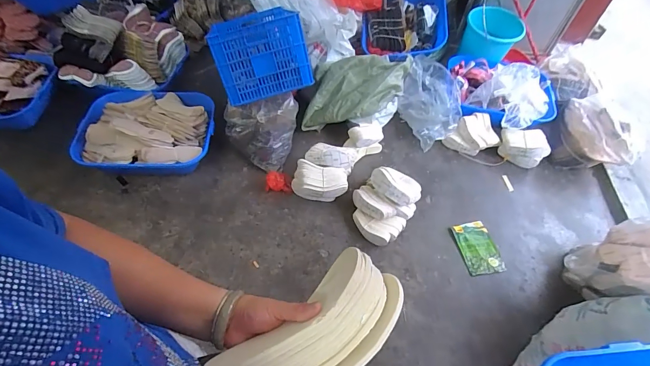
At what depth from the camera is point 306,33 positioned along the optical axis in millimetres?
2153

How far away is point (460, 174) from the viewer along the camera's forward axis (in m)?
1.946

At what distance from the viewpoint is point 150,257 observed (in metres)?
0.426

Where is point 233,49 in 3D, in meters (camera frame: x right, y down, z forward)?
(-0.403, -0.586, 1.556)

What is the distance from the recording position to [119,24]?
193.3cm

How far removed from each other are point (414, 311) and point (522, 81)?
4.495 feet

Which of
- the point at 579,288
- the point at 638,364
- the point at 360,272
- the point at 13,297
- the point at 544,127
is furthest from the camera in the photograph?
the point at 544,127

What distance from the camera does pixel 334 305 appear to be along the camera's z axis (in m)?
0.391

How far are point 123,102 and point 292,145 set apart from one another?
913 millimetres

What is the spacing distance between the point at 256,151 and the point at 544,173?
1.576 m

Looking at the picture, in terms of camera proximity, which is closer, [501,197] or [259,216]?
[259,216]

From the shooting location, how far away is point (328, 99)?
6.561 ft

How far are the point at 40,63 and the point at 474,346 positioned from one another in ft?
8.723

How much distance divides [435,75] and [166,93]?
1.517 meters

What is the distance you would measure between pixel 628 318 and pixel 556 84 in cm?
158.1

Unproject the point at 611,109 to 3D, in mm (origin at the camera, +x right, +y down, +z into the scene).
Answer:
(1513, -387, 1905)

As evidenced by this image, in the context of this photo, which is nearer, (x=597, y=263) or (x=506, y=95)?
(x=597, y=263)

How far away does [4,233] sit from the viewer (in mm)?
218

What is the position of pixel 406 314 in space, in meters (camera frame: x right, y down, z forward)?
(0.332, 0.535, 1.461)

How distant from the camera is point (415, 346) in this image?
54.81 inches

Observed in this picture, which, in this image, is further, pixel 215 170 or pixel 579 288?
pixel 215 170

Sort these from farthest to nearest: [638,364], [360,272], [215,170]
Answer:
[215,170] > [638,364] > [360,272]

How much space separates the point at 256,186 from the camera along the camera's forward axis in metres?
1.796
